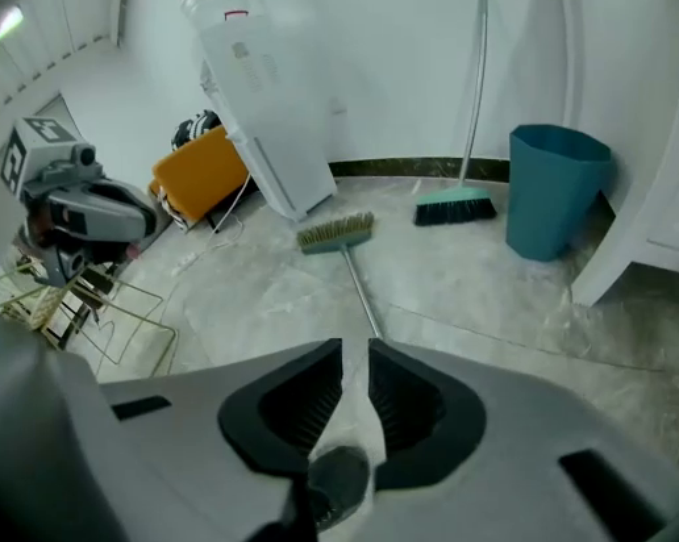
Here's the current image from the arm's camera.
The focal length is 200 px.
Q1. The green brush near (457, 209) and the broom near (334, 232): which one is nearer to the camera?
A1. green brush

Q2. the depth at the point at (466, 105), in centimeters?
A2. 45.0

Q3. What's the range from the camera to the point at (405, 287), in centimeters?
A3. 49.1

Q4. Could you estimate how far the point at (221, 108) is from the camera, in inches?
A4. 22.2

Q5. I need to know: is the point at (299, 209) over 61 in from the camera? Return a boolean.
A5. False

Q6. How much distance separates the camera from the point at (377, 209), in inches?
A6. 29.2

